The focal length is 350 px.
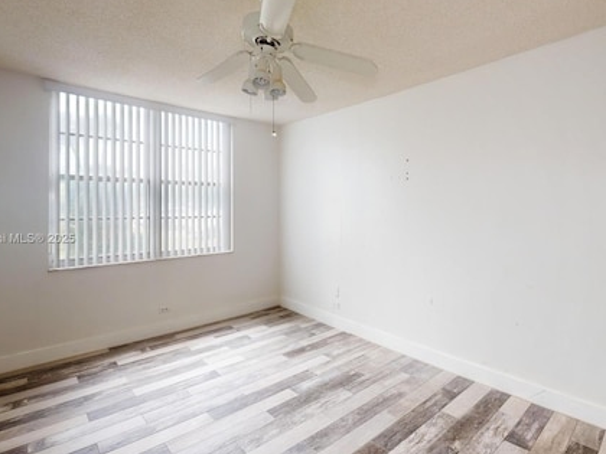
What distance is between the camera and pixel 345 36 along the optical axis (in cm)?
233

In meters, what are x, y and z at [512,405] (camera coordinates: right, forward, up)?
(1.55, 2.30, -1.32)

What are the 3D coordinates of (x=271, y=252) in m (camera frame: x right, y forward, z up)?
(-0.39, 5.10, -0.39)

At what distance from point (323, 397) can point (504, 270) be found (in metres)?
1.72

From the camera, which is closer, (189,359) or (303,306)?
(189,359)

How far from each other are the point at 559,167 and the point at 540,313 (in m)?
1.07

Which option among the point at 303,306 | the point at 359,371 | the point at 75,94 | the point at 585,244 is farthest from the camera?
the point at 303,306

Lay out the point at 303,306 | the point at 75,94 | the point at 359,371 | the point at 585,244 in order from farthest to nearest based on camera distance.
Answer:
the point at 303,306 > the point at 75,94 > the point at 359,371 > the point at 585,244

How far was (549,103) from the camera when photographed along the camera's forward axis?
2271mm

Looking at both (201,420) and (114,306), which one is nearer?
(201,420)

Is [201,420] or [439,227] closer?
[201,420]

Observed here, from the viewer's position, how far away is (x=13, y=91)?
3414mm

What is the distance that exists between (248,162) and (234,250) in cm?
119

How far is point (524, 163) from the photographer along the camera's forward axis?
7.89 ft

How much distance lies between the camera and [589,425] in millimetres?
2001

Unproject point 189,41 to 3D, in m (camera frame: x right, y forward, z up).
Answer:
(-0.74, 2.57, 1.27)

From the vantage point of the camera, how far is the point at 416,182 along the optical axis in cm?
319

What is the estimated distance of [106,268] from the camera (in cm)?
386

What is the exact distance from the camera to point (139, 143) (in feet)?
13.3

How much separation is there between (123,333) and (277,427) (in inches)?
92.1

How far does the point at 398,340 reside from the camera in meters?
3.35

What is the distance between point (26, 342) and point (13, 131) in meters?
1.85

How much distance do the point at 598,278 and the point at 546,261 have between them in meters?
0.33
